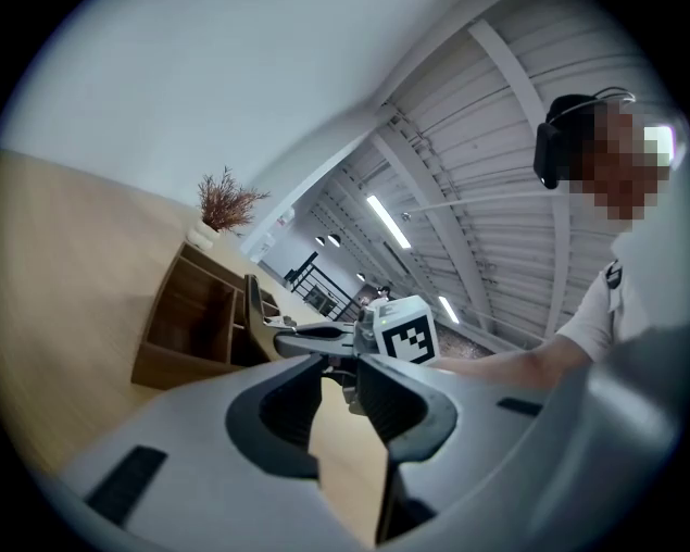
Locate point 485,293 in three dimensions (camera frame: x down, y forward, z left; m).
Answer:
(0.376, 2.781, -2.905)

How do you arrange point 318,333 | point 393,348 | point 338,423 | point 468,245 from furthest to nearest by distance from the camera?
point 468,245 → point 338,423 → point 318,333 → point 393,348

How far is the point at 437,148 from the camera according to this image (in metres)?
1.478

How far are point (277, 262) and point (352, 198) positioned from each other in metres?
2.497

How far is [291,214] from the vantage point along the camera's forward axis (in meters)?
1.979

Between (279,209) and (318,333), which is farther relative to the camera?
(279,209)

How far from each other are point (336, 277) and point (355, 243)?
108.7 centimetres

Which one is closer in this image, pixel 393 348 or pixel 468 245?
pixel 393 348

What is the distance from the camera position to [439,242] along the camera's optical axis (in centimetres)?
291.8

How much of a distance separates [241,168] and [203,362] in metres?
1.078

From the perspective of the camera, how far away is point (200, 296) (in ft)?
0.615

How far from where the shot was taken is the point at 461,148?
1.268m

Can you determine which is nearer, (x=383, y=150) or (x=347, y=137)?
(x=347, y=137)

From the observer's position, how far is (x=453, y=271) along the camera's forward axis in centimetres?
325.5

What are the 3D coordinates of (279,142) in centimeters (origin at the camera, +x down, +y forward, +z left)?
(-87.3, 85.9, 42.8)

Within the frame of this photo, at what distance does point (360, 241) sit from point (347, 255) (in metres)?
0.530

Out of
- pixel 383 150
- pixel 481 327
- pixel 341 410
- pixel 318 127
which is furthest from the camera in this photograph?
pixel 481 327

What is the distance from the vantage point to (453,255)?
2328mm

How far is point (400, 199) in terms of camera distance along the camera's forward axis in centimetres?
278.0

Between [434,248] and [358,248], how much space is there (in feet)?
6.699

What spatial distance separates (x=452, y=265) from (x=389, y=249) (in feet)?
5.319

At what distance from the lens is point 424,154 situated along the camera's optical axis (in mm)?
1674

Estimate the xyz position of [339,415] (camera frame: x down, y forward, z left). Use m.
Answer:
(0.313, 0.302, 0.013)
